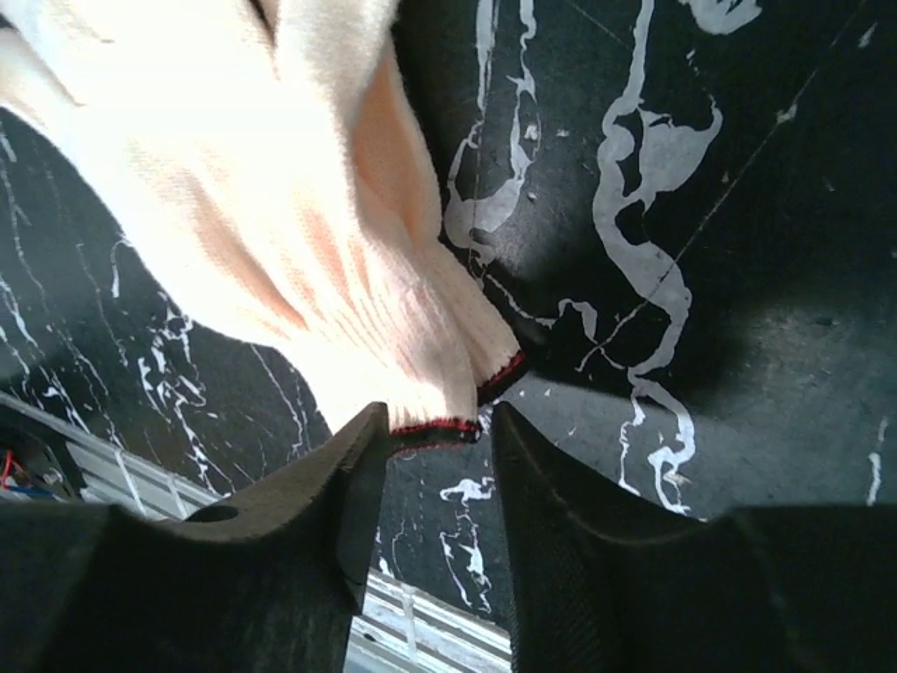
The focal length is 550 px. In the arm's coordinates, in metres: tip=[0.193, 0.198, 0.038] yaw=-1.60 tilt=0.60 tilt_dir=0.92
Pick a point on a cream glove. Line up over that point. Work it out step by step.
Cream glove: at (219, 164)
Where the gripper would land: (443, 411)
Error right in the picture ≈ -0.071 m
Error up in the picture ≈ 0.058 m
Picture right, in the arm's axes = (cos(yaw), sin(yaw)) = (cos(-1.60), sin(-1.60)) = (-0.029, -1.000)
Picture up, in the arm's axes = (-sin(yaw), cos(yaw)) = (1.000, -0.029)
Move = error right × picture right + error up × picture up = -0.071 × (-0.029, -1.000) + 0.058 × (1.000, -0.029) = (0.060, 0.069) m
Goal = tip + move = (0.193, 0.198) + (0.060, 0.069) = (0.253, 0.267) m
Length of the move = √(0.060² + 0.069²) = 0.091 m
Lined up before moving (within 0.02 m)? 0.091 ≥ 0.02, so no
